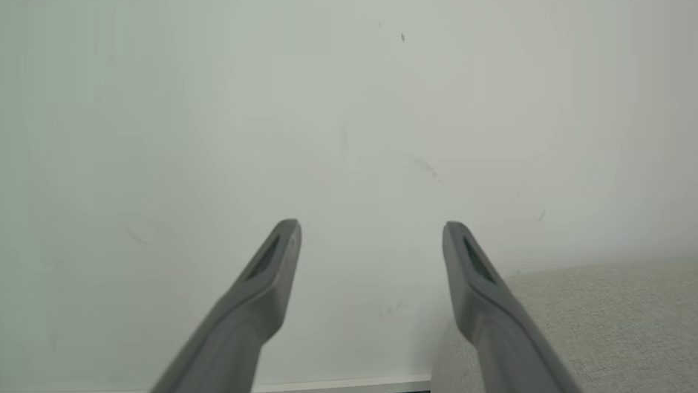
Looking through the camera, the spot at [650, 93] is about 0.416 metres away.
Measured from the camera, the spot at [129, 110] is 0.475 metres away.
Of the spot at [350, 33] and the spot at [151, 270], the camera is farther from the spot at [151, 270].
